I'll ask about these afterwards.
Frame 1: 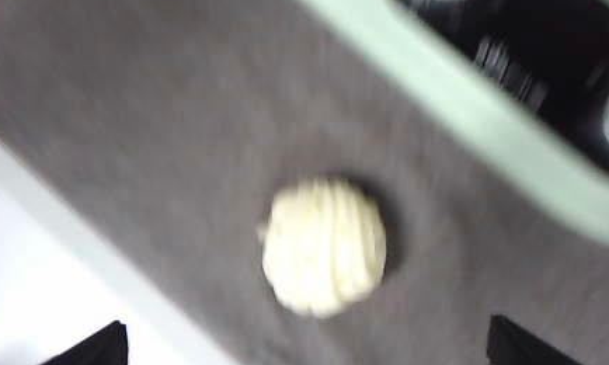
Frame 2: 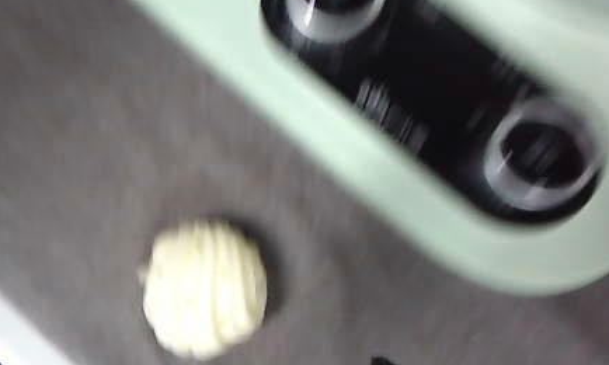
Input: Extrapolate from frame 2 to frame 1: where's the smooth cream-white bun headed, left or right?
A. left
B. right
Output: B
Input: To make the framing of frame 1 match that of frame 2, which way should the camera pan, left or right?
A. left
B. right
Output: B
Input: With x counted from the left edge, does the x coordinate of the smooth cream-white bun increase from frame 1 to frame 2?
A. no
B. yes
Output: A
